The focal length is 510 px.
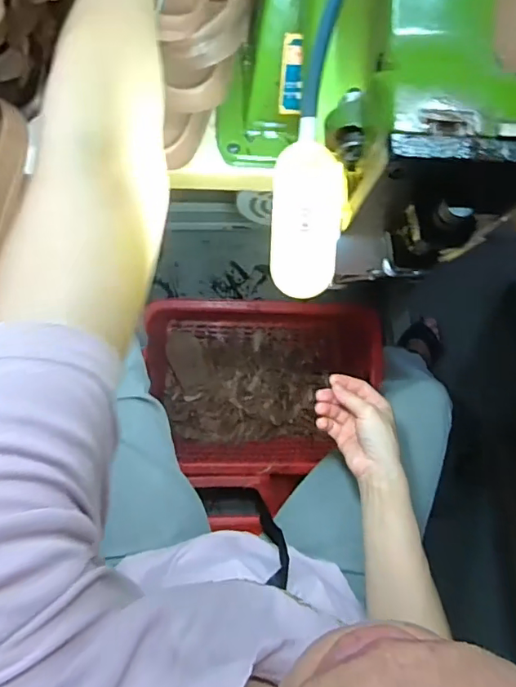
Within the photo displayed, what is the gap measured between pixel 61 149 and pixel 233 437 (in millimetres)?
944

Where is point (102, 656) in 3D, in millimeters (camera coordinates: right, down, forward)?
(-62, 124, 201)

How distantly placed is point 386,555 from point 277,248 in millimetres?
386

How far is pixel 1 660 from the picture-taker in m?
0.171

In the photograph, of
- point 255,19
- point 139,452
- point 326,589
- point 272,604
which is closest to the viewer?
point 272,604

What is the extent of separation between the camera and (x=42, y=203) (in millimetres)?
258

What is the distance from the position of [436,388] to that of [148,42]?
60.2 centimetres

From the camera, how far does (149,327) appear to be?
1.007 meters

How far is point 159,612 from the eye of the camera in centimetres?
24.3

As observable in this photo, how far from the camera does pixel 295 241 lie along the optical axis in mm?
270

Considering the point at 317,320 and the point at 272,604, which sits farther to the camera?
the point at 317,320

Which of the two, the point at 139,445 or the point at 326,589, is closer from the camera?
the point at 326,589

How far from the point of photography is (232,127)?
1.736ft

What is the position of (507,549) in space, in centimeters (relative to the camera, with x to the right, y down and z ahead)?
(56.1, 46.4, 114.2)

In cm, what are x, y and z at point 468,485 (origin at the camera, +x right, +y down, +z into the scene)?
(51.7, 34.9, 124.9)

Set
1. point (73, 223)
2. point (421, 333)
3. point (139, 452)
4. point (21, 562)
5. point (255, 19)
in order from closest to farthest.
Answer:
1. point (21, 562)
2. point (73, 223)
3. point (255, 19)
4. point (139, 452)
5. point (421, 333)

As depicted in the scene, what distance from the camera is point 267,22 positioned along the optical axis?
0.480 metres

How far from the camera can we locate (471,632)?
121.3 centimetres

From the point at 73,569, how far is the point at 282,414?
0.978 m

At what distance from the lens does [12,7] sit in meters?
0.426

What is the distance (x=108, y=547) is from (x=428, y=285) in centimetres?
97.2

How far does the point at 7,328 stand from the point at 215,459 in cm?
86.5

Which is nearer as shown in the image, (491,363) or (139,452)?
(139,452)
